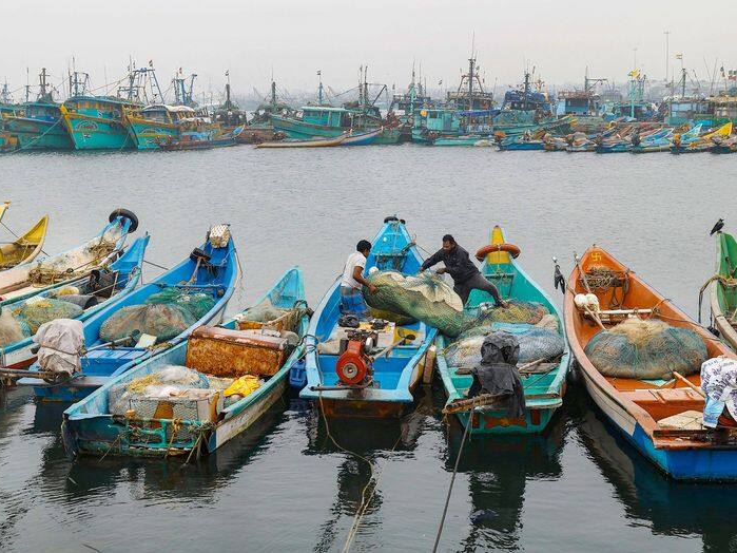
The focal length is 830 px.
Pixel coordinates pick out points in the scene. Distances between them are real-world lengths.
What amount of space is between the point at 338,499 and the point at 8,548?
318 cm

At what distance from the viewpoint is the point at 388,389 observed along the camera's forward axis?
1007 cm

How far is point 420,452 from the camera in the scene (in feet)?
31.9

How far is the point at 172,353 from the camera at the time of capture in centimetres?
1096

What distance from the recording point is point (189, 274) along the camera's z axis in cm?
1550

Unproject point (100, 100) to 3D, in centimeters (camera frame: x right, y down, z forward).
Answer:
(-2335, -1531, 7242)

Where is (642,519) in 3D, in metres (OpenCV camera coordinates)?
(2.72, 2.41, 8.13)

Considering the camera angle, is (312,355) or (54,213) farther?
(54,213)

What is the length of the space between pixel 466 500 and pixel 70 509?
4.06 metres

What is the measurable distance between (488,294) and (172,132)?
6508cm

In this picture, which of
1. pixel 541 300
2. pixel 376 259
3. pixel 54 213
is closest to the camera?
pixel 541 300

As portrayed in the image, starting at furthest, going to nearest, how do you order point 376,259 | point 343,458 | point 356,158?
point 356,158, point 376,259, point 343,458

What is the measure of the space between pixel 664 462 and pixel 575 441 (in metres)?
1.65

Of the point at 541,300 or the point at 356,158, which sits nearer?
the point at 541,300

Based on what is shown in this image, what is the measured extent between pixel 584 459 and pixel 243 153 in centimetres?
6467

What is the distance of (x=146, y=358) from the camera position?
11029 millimetres

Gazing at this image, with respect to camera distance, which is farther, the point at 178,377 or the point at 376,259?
the point at 376,259

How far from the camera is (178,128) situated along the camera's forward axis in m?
74.7

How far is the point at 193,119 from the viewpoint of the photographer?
3016 inches

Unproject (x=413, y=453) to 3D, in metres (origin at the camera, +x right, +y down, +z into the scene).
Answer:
(0.53, 2.08, 9.70)

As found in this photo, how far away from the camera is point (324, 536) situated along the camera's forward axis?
313 inches

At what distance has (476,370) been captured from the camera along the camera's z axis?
8.97 m

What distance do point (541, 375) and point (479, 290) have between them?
3507mm
